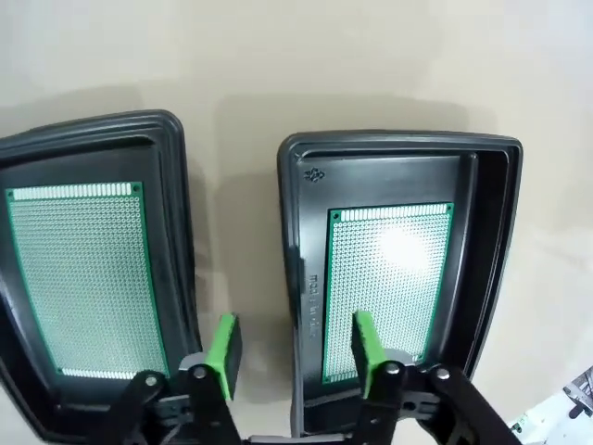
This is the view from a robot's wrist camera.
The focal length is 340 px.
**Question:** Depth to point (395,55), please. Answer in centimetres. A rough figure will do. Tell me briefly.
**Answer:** The estimated depth of point (395,55) from the camera is 15 cm.

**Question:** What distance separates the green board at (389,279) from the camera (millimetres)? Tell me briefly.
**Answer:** From where the picture was taken, the green board at (389,279) is about 194 mm away.

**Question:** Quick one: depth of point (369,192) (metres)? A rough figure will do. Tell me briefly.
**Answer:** The camera is separated from point (369,192) by 0.17 m.

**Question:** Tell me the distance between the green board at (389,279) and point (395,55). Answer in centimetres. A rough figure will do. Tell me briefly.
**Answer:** The direct distance between the green board at (389,279) and point (395,55) works out to 13 cm.

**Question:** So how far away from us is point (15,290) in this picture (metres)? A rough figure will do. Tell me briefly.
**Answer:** Point (15,290) is at a depth of 0.14 m.

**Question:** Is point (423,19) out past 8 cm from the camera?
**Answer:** Yes

